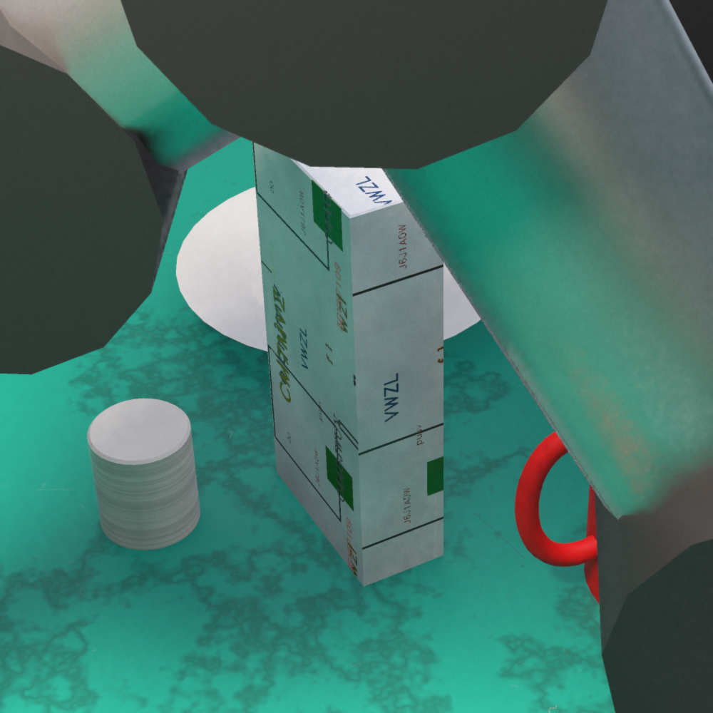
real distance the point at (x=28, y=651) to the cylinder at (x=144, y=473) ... 9.0 centimeters
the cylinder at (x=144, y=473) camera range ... 76.9 centimeters
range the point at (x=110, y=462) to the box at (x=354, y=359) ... 13.5 centimeters
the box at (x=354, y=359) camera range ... 69.9 centimeters
